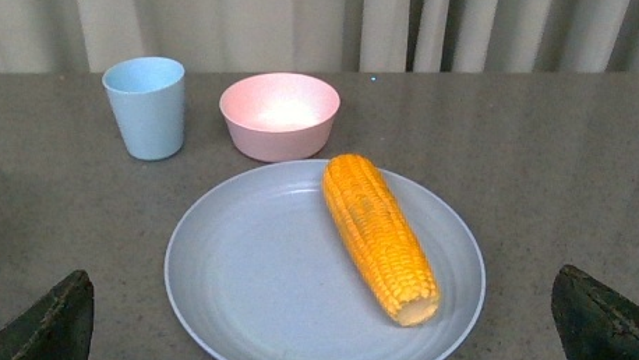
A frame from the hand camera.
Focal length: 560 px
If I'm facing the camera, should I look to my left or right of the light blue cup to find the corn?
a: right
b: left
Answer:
b
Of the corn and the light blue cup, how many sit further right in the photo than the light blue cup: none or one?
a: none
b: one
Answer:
b
